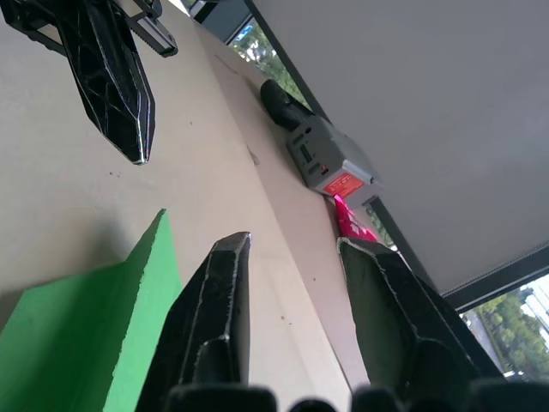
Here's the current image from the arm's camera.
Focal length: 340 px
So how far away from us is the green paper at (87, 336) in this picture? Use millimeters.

around 138 millimeters

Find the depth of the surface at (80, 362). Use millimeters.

around 128 millimeters

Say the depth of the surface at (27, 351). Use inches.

around 4.8 inches

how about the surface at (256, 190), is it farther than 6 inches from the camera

yes

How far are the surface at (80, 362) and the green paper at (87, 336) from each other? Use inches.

around 0.5 inches

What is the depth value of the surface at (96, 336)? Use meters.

around 0.139 meters

